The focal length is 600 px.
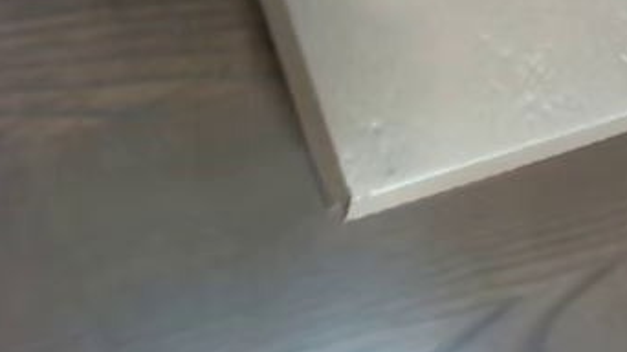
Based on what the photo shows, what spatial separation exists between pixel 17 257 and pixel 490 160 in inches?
10.51

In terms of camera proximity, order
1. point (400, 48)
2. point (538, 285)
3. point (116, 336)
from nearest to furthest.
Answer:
point (400, 48) → point (116, 336) → point (538, 285)

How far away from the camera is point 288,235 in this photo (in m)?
0.374

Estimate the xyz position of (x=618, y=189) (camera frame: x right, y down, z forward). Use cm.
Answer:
(21.7, 1.0, 39.6)

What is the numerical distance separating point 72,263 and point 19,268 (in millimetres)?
27

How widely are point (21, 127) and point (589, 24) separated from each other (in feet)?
1.055

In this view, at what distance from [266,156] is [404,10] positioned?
0.135 metres

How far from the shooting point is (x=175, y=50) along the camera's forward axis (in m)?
0.383

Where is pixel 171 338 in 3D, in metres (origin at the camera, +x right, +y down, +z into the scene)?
(-0.081, 0.095, 0.361)

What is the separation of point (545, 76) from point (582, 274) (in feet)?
0.551

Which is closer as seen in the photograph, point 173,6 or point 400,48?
point 400,48

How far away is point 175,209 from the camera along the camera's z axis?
0.371 meters

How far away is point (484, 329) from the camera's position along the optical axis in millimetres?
376

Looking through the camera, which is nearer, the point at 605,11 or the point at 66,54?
the point at 605,11

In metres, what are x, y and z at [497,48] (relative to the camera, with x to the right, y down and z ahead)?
(0.092, -0.064, 0.289)

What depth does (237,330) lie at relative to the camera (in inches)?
14.34

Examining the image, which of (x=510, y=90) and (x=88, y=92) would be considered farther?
(x=88, y=92)

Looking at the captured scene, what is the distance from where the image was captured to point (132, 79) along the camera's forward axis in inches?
14.90

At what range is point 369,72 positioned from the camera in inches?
11.07

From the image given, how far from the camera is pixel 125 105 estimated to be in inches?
14.80

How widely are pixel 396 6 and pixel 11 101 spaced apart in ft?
0.754

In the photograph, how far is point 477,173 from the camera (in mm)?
304

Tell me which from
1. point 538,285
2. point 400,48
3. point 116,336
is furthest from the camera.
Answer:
point 538,285
